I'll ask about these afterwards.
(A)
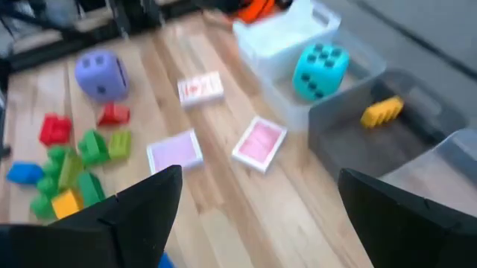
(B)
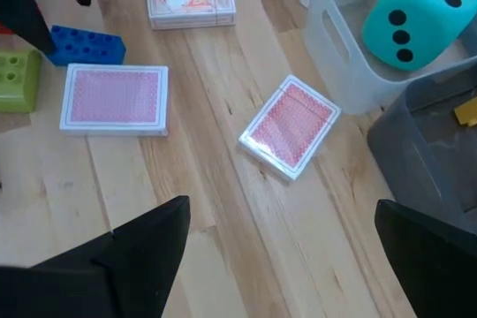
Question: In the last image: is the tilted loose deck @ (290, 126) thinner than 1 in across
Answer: No

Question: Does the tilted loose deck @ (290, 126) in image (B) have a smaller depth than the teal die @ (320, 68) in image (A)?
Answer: Yes

